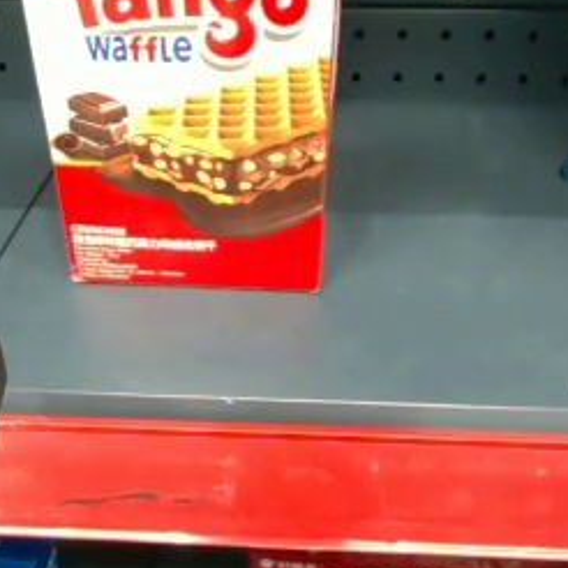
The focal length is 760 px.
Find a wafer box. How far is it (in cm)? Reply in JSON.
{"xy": [185, 54], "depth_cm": 25.6}
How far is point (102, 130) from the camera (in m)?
0.274
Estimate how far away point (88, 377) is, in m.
0.259
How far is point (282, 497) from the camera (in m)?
0.248
